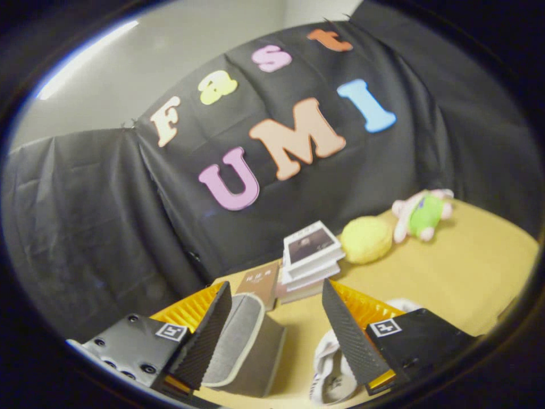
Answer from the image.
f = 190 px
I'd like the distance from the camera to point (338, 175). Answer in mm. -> Around 789mm.
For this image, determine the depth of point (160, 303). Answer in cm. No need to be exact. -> Looks like 68cm.
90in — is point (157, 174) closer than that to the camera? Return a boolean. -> True
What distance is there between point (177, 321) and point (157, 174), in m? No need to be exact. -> 1.15m or so.
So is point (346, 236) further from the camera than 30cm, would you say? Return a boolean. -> True
